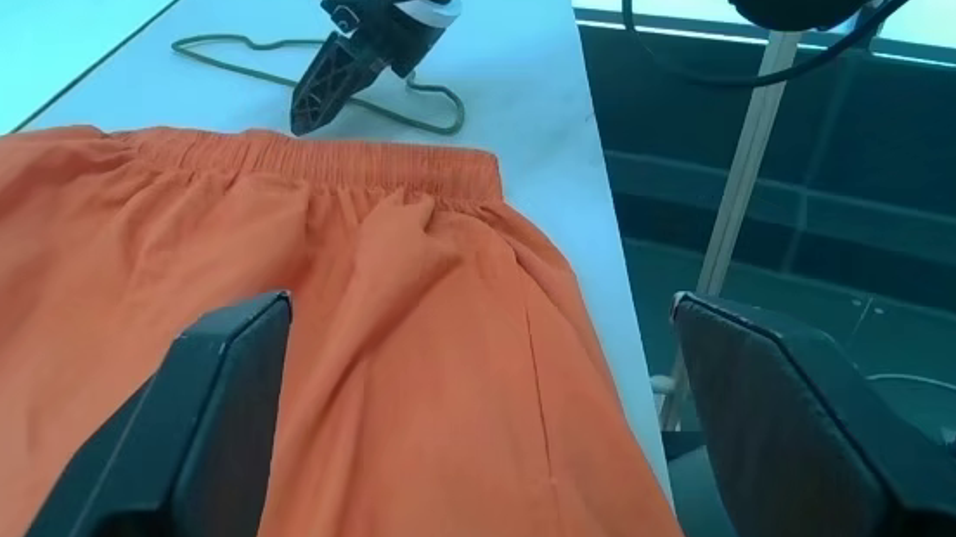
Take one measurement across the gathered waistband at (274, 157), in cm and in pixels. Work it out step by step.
Real span ~ 20.1 cm
Edges: (131, 144), (499, 178)
Span in the image = sqrt((499 - 131)**2 + (178 - 144)**2) = 370 px
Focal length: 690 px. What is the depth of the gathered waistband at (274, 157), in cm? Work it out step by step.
Depth = focal length * real span / span in the image = 690 * 20.1 / 370 = 37.5 cm
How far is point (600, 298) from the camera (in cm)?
30.9
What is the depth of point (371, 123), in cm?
45.0
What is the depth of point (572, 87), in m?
0.481
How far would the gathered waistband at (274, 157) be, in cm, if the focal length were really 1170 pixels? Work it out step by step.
Depth = focal length * real span / span in the image = 1170 * 20.1 / 370 = 63.6 cm
